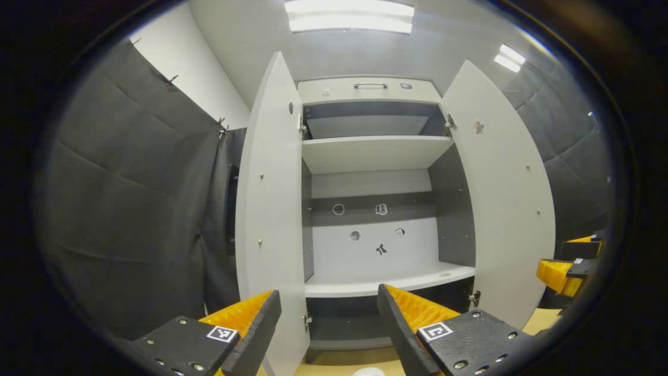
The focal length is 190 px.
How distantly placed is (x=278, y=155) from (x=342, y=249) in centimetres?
48.8

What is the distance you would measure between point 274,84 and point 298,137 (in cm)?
21.5

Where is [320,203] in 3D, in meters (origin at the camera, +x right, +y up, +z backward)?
(-0.052, -0.067, -0.723)

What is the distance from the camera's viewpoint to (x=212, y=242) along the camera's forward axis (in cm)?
93.8

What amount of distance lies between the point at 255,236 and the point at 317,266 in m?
0.51

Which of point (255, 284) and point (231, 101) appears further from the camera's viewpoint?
point (231, 101)

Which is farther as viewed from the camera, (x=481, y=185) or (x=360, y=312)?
(x=360, y=312)

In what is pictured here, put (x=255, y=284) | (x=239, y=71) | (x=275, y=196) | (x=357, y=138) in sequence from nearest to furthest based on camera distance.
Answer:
(x=255, y=284) < (x=275, y=196) < (x=357, y=138) < (x=239, y=71)

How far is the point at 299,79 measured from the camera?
638 millimetres

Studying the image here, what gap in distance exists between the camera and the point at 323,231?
0.70m

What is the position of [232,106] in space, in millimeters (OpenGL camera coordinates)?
(-1279, 1206, -1968)

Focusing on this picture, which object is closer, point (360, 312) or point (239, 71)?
point (360, 312)

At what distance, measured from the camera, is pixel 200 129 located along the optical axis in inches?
39.46

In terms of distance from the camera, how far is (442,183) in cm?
62.7

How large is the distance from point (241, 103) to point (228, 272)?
2370 millimetres

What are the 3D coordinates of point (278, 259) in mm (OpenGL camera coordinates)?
(-97, -144, -304)

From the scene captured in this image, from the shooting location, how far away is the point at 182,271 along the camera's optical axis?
0.66 meters

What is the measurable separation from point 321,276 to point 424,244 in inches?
16.87

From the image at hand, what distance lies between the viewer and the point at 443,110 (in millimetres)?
530

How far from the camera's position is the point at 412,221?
68.6cm

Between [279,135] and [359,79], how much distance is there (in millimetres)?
488

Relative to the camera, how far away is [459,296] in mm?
408

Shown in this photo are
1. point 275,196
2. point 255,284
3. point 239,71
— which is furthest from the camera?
point 239,71
